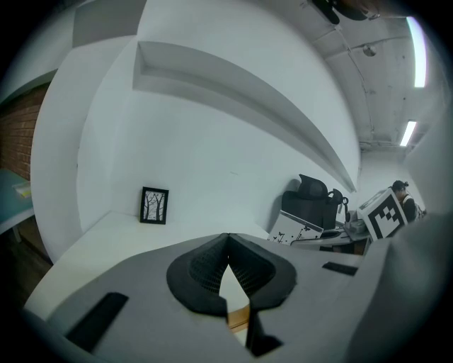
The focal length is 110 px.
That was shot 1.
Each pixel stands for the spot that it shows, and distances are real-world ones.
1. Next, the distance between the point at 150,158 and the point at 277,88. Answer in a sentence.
From the point at 150,158 to the point at 277,88 it is 67.3 cm.
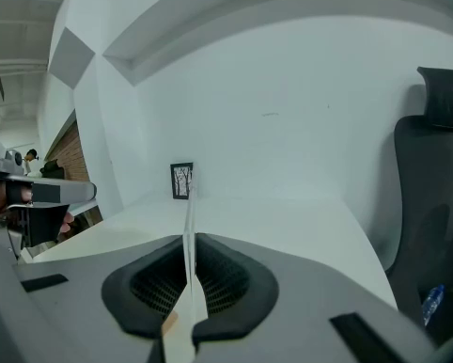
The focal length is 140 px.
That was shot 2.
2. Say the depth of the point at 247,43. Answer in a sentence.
The depth of the point at 247,43 is 34.0 cm.
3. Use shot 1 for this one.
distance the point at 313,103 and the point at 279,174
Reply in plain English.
Straight-line distance, the point at 313,103 to the point at 279,174: 60.1 cm.
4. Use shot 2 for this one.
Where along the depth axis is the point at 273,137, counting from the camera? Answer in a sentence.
The camera depth at the point at 273,137 is 43.1 cm.
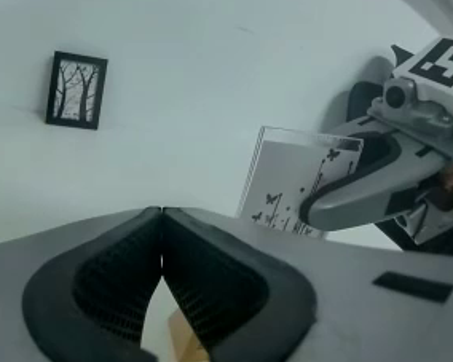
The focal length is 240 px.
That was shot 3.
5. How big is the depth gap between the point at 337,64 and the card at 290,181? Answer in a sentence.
How much farther the point at 337,64 is than the card at 290,181 from the camera: 49.7 cm.
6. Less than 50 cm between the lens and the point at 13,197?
yes
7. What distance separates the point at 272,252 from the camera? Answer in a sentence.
Along the camera's viewing axis, the point at 272,252 is 8.5 cm out.
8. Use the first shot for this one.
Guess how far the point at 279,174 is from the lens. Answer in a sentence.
As far as I can tell, the point at 279,174 is 68.7 cm from the camera.
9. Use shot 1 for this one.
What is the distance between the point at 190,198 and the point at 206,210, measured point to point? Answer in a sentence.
The straight-line distance between the point at 190,198 and the point at 206,210 is 10.0 cm.
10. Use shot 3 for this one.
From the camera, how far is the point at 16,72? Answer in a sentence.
The distance between the lens and the point at 16,72 is 33.2 cm.
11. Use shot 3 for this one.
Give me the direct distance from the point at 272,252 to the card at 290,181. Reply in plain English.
Straight-line distance, the point at 272,252 to the card at 290,181: 7.9 cm.
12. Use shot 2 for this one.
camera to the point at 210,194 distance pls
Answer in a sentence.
The camera is separated from the point at 210,194 by 57.3 cm.
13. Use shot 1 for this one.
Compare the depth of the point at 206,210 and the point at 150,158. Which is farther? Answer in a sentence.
Seen from the camera, of the point at 206,210 and the point at 150,158 the further one is the point at 206,210.
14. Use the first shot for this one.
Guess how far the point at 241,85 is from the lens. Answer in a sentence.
The camera depth at the point at 241,85 is 43.0 cm.
